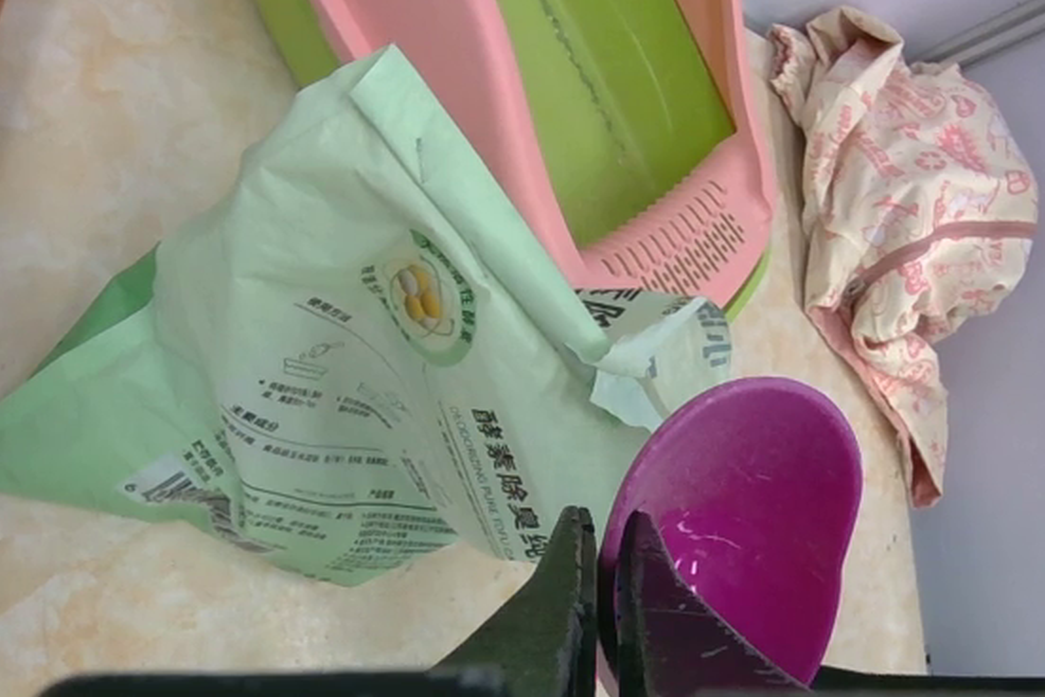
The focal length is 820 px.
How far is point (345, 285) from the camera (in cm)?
27.4
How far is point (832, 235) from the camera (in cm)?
75.5
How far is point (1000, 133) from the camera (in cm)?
80.0
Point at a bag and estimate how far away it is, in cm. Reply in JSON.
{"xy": [339, 387], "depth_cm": 32.0}
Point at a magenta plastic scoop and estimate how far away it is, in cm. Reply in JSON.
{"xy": [746, 466], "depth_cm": 15.8}
